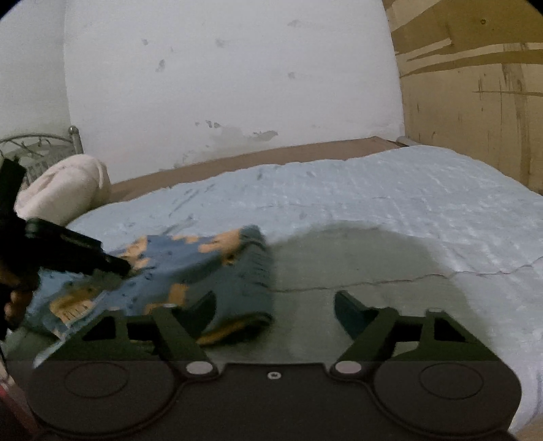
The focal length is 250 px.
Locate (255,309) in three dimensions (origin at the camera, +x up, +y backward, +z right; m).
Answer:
(-0.050, -0.165, -0.013)

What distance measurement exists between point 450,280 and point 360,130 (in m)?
1.323

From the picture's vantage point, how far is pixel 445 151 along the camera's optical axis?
489mm

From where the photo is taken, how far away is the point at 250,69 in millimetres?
1211

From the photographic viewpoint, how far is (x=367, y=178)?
439mm

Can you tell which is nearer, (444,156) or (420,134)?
(444,156)

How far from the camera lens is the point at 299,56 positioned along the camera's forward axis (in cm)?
114.3

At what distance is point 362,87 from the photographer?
3.845 feet

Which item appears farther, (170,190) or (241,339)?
(170,190)

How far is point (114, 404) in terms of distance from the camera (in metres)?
0.036

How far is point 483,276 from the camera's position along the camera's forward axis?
161mm

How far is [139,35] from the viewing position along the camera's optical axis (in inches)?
43.90

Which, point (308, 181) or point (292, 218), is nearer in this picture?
point (292, 218)

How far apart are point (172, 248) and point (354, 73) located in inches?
53.42

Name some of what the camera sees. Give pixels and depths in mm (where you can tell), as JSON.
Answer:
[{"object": "wall", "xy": [221, 84], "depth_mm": 1269}, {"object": "side panel", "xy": [475, 102]}]

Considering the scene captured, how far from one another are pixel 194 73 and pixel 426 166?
139.8 centimetres

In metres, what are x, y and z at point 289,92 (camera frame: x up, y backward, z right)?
(0.787, -1.252, 0.079)

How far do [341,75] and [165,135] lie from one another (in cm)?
113.6
